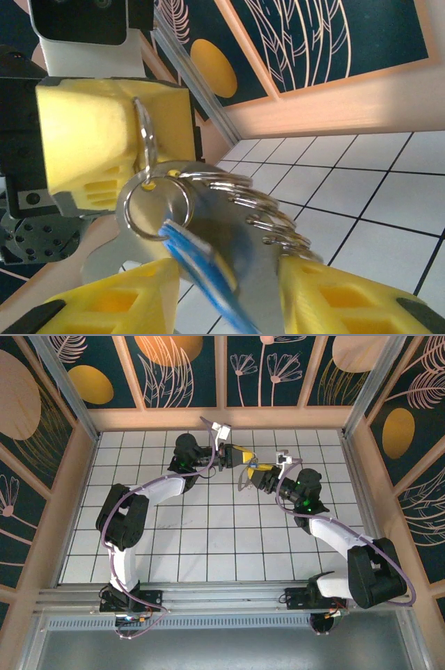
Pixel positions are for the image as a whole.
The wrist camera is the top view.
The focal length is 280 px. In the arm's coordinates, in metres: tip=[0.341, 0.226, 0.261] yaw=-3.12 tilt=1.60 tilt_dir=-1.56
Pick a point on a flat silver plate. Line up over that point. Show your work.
Flat silver plate: at (240, 240)
Where the gripper would land: (228, 271)
Gap right in the image ≈ 0.012 m
Gap up in the image ≈ -0.004 m
Image right, in the arm's axes = (cos(yaw), sin(yaw)) = (cos(-3.12), sin(-3.12)) = (-1.000, -0.022)
Image up, in the arm's axes = (-sin(yaw), cos(yaw)) = (0.022, -1.000)
Move = gap right × image right + gap up × image up = 0.012 × (-1.000, -0.022) + (-0.004) × (0.022, -1.000) = (-0.012, 0.004) m
New position = tip + move = (0.341, 0.226) + (-0.012, 0.004) = (0.329, 0.230) m
Distance to move = √((-0.012)² + 0.004²) = 0.013 m
Lined up to begin with (within 0.02 m)? 0.013 < 0.02, so yes
